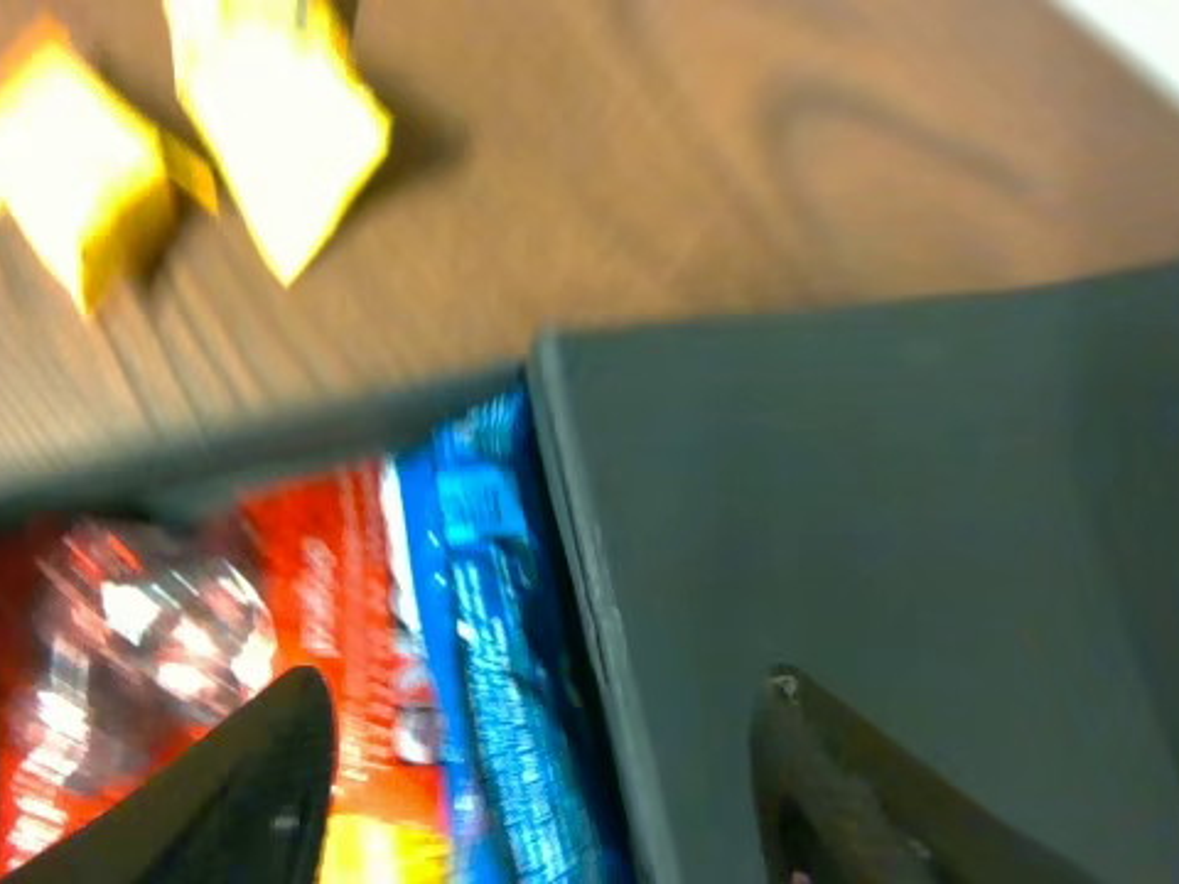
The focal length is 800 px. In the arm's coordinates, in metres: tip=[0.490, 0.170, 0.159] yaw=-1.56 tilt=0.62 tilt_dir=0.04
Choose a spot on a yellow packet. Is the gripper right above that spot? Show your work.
Yellow packet: at (288, 114)
Where the gripper would land: (544, 660)
Gap right in the picture: about -0.084 m
Gap up in the picture: about 0.166 m
Picture right, in the arm's axes = (cos(yaw), sin(yaw)) = (cos(-1.56), sin(-1.56)) = (0.011, -1.000)
Picture up, in the arm's axes = (-sin(yaw), cos(yaw)) = (1.000, 0.011)
Move = gap right * picture right + gap up * picture up = -0.084 * (0.011, -1.000) + 0.166 * (1.000, 0.011) = (0.165, 0.086) m
Target = tip + move = (0.490, 0.170) + (0.165, 0.086) = (0.655, 0.256) m
Distance to move = sqrt(0.165^2 + 0.086^2) = 0.186 m
Lined up (within 0.02 m)? 0.186 >= 0.02, so no
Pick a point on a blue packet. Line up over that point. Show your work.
Blue packet: at (534, 809)
Where the gripper would land: (544, 660)
Gap right in the picture: about -0.002 m
Gap up in the picture: about -0.035 m
Picture right, in the arm's axes = (cos(yaw), sin(yaw)) = (cos(-1.56), sin(-1.56)) = (0.011, -1.000)
Picture up, in the arm's axes = (-sin(yaw), cos(yaw)) = (1.000, 0.011)
Move = gap right * picture right + gap up * picture up = -0.002 * (0.011, -1.000) + (-0.035) * (1.000, 0.011) = (-0.035, 0.002) m
Target = tip + move = (0.490, 0.170) + (-0.035, 0.002) = (0.455, 0.172) m
Distance to move = sqrt((-0.035)^2 + 0.002^2) = 0.035 m
Lined up already (within 0.02 m)? 0.035 >= 0.02, so no
